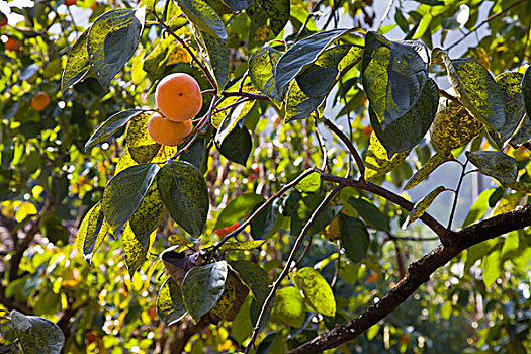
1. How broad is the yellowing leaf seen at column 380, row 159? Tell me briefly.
It measures about 0.059 metres.
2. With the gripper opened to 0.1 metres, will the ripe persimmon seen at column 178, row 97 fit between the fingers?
yep
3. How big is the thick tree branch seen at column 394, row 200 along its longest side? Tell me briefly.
around 0.209 metres
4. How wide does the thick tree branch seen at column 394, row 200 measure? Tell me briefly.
Something like 0.013 metres.
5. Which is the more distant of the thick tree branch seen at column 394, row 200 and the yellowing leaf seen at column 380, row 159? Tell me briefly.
The thick tree branch is the farther one.
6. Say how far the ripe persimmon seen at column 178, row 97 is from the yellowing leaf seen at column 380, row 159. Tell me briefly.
The distance is about 0.278 metres.
